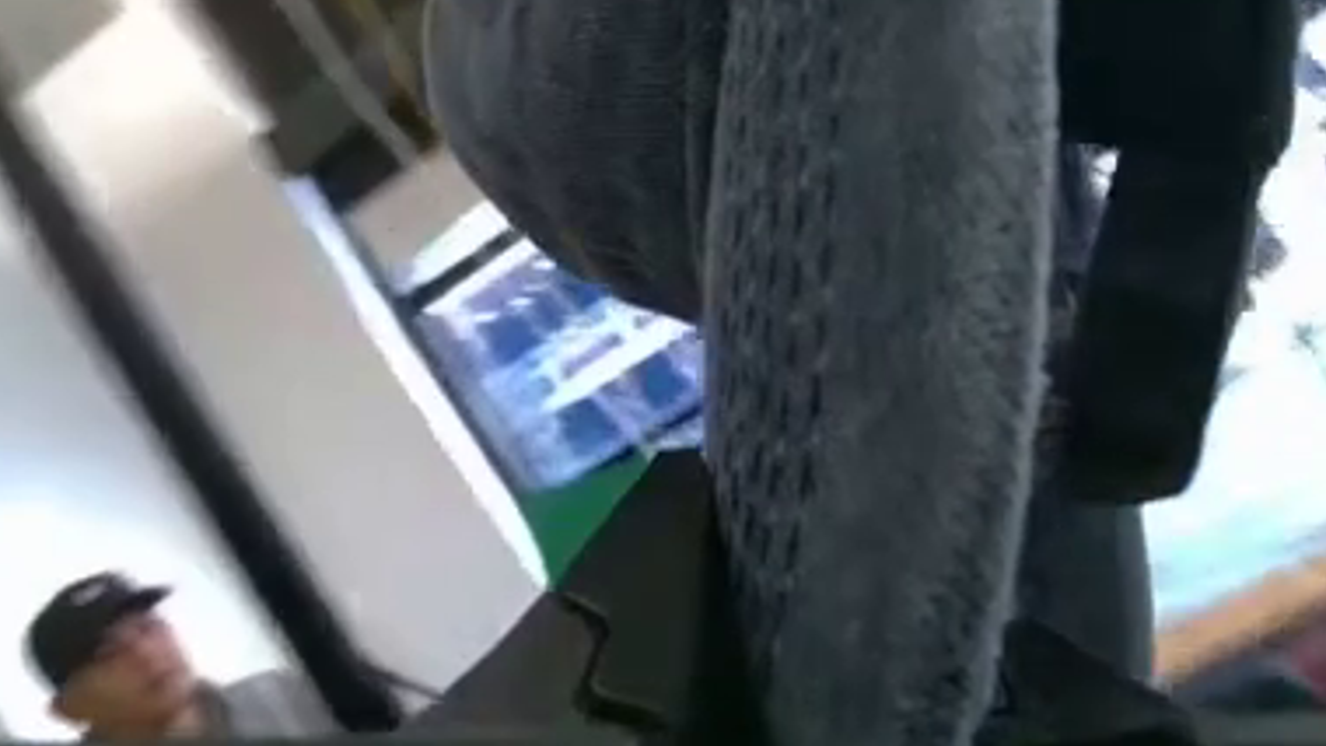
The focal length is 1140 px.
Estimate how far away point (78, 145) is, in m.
3.740
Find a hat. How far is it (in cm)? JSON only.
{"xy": [103, 597], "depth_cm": 161.2}
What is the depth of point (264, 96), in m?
3.810
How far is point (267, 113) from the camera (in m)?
3.803
